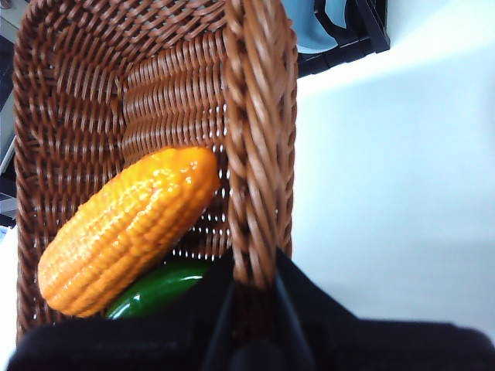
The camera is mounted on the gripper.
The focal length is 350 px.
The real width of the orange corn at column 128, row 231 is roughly 4.4 centimeters.
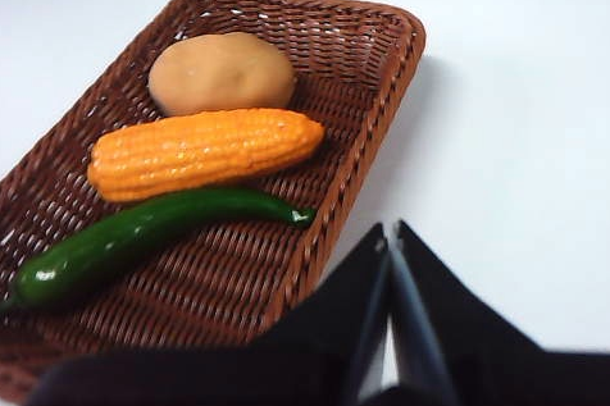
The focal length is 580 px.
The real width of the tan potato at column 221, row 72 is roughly 4.8 centimeters.
